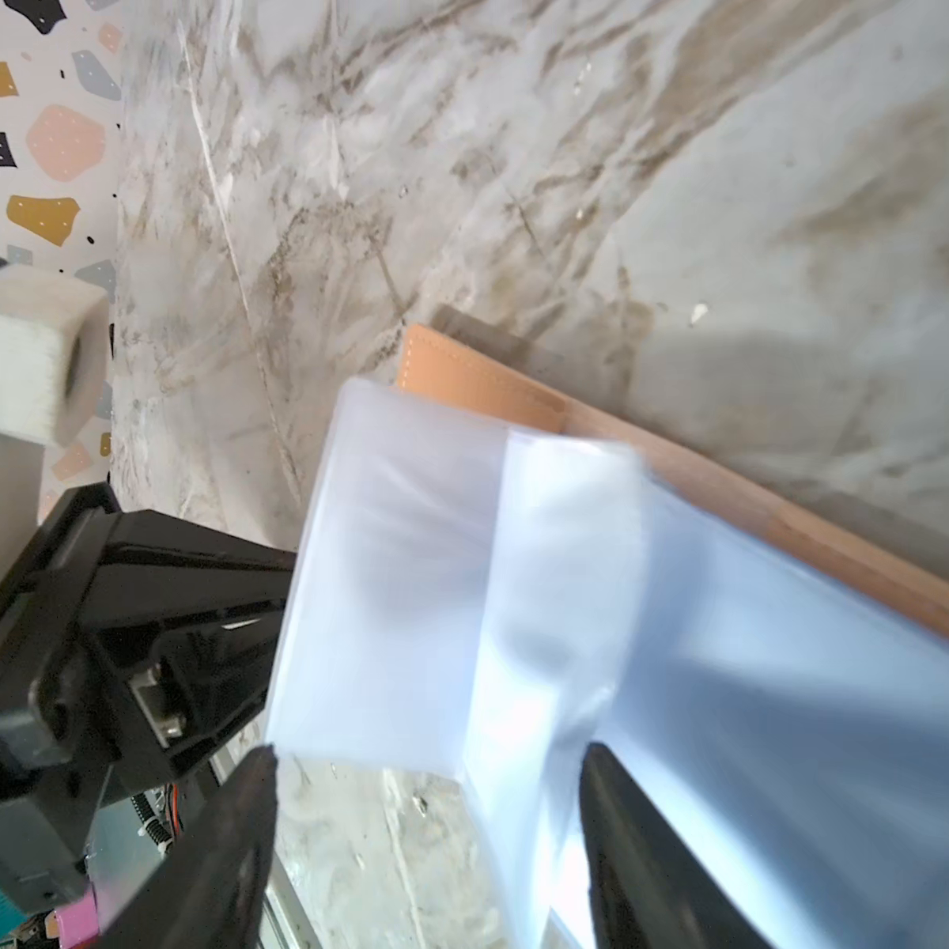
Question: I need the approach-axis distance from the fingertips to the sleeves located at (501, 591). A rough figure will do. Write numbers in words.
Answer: Two centimetres

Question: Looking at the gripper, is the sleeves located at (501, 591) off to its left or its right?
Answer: Right

